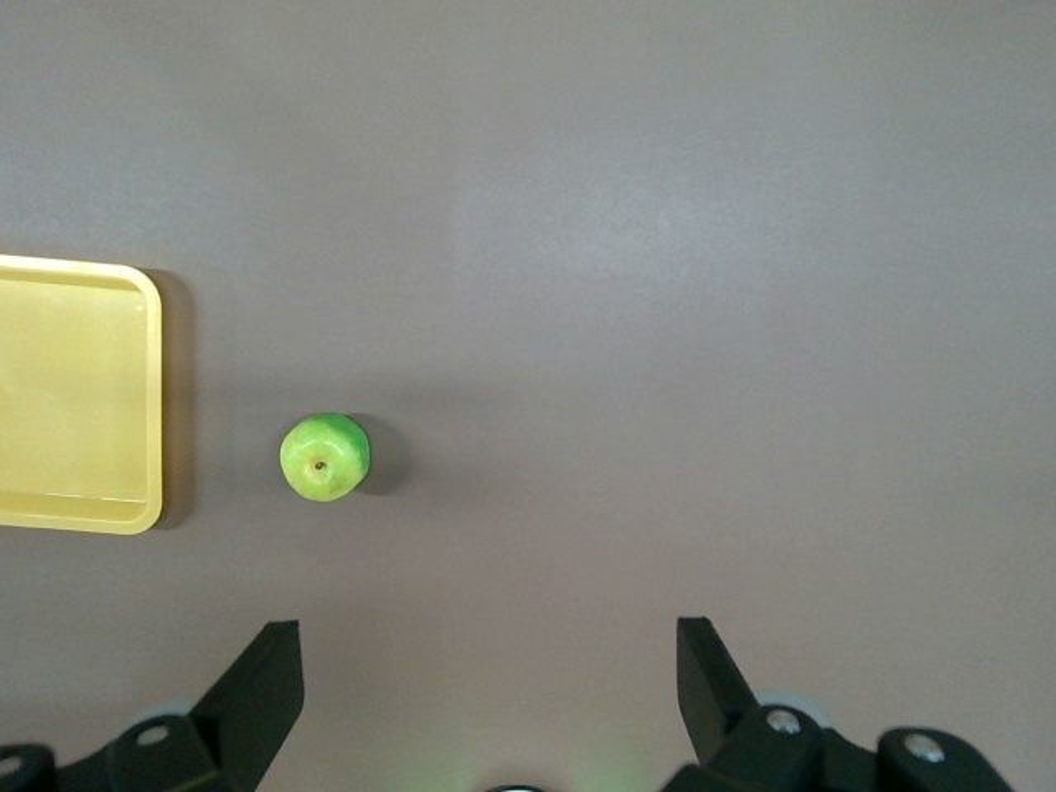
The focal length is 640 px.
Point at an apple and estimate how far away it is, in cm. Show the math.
Location: (325, 457)
Endpoints: (285, 477), (366, 437)
Span in the image = sqrt((366 - 285)^2 + (477 - 437)^2) = 90 px
Actual span ≈ 8.1 cm
Depth = focal length * actual span / span in the image = 640 * 8.1 / 90 = 57.6 cm
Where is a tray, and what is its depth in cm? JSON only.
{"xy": [146, 398], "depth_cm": 60.6}
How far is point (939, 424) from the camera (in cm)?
63.6
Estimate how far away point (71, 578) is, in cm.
66.8
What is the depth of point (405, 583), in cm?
66.7
